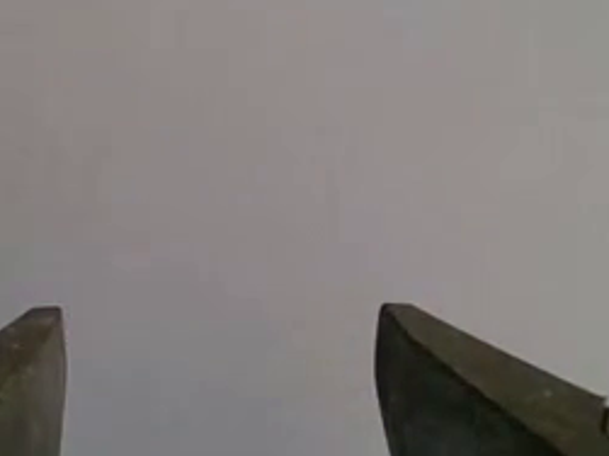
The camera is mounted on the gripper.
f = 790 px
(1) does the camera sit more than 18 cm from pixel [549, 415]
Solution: No
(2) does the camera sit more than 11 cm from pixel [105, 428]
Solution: Yes
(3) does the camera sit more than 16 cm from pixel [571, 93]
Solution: Yes
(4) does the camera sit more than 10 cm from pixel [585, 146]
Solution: Yes
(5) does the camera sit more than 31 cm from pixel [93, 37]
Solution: No
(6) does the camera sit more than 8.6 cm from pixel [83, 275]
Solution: Yes
